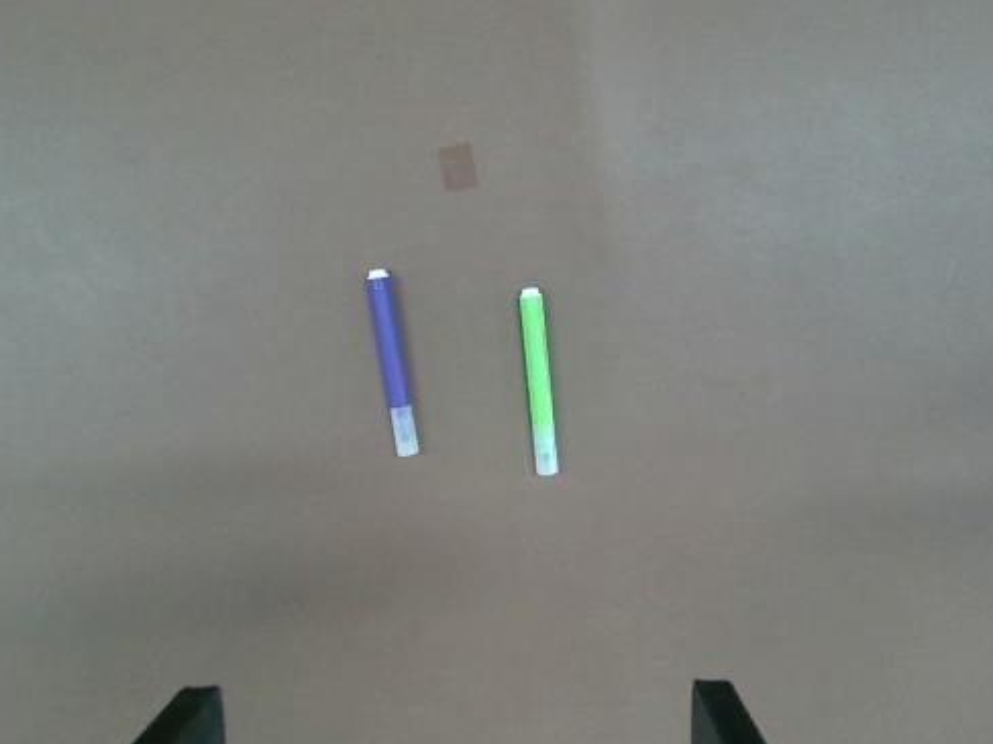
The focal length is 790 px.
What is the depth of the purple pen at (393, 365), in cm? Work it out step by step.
Real span ≈ 13.4 cm
Endpoints: (377, 269), (408, 456)
Span in the image = √((408 - 377)² + (456 - 269)²) = 190 px
Depth = focal length · real span / span in the image = 790 · 13.4 / 190 = 55.7 cm
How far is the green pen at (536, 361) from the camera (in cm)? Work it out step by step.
Real span ≈ 13.5 cm
Endpoints: (530, 288), (547, 476)
Span in the image = √((547 - 530)² + (476 - 288)²) = 189 px
Depth = focal length · real span / span in the image = 790 · 13.5 / 189 = 56.4 cm
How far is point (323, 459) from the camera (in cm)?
57.3
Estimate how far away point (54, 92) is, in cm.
54.1
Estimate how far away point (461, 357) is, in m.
0.564
